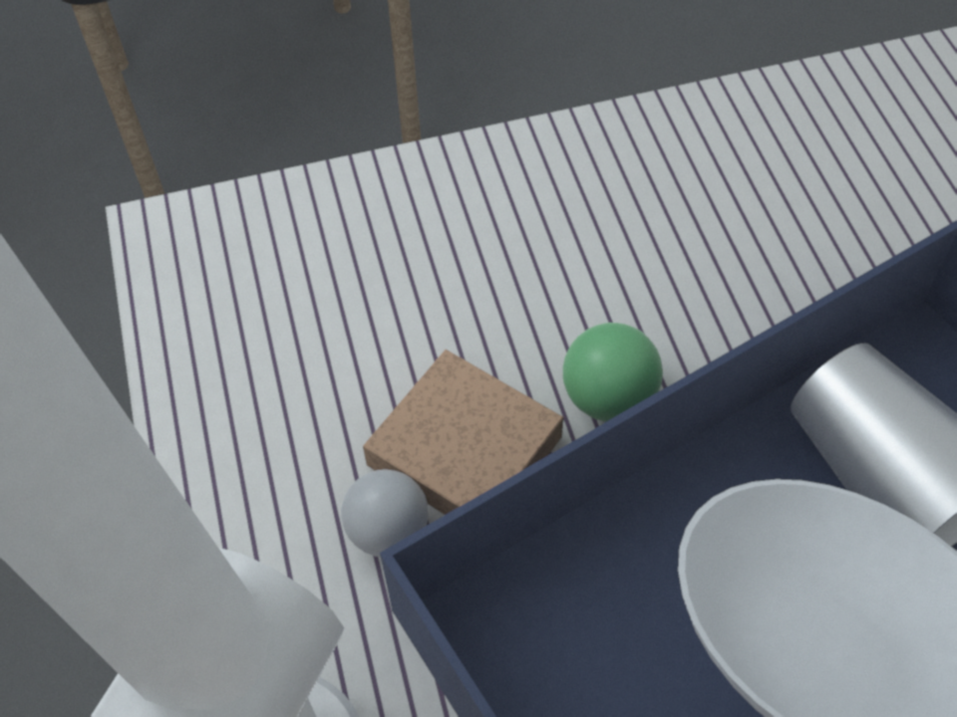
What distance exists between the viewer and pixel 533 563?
2.117 feet

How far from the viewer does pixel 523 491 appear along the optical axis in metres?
0.604

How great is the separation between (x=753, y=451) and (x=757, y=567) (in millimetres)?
117

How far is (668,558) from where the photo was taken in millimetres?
645

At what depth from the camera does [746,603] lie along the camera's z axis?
0.559m

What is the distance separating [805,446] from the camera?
0.681 m

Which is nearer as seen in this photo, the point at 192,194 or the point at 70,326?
the point at 192,194

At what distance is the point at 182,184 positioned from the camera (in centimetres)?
181.2

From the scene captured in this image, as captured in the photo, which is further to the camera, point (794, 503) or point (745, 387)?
point (745, 387)

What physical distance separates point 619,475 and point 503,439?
0.220ft

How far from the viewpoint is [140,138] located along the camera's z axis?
62.33 inches

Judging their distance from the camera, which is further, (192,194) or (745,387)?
(192,194)

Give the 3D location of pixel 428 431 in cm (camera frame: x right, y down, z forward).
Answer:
(-2.8, 4.1, 66.7)

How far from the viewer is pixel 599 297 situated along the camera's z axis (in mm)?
746

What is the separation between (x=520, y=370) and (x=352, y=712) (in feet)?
0.765

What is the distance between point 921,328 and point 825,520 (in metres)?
0.191

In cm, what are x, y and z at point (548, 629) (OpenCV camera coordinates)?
(3.7, 14.2, 62.5)

